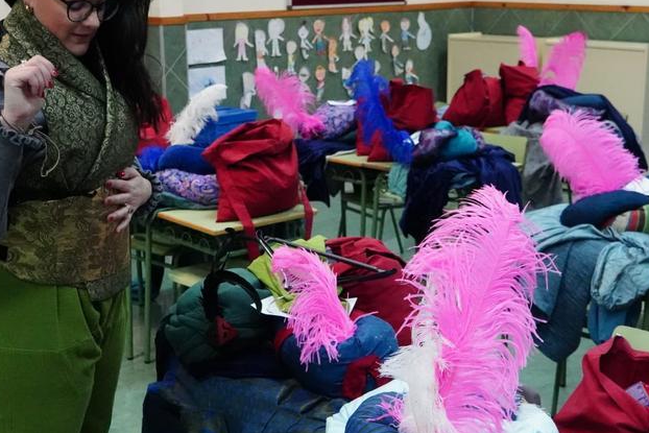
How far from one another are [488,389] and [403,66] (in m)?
7.33

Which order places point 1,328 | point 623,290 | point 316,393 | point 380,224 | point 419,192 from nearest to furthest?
point 1,328 < point 316,393 < point 623,290 < point 419,192 < point 380,224

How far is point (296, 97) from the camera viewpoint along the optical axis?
5.10m

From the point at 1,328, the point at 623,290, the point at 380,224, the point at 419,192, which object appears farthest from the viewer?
the point at 380,224

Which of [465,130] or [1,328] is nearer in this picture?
[1,328]

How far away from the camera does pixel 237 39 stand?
24.4 ft

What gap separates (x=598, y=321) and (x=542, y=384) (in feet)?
2.52

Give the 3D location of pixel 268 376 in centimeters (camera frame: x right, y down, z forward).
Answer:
(-12, 34, 206)

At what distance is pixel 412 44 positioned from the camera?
28.6 ft

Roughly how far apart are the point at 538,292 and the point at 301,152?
2.04 meters

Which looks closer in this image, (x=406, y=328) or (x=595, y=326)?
(x=406, y=328)

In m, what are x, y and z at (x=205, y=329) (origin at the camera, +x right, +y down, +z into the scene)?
(-0.25, 0.24, 2.02)

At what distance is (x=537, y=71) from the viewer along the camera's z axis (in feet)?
18.5

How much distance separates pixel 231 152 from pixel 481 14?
605 centimetres

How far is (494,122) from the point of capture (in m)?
5.32

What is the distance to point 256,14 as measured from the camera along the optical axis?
751cm

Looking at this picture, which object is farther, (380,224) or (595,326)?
(380,224)

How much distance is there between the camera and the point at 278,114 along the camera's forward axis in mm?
5114

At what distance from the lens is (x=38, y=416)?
175 cm

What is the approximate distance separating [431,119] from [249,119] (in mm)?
1049

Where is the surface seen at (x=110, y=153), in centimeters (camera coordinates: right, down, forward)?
(-38, -11, 169)

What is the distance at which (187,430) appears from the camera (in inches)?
82.9

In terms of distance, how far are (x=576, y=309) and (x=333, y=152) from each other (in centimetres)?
213
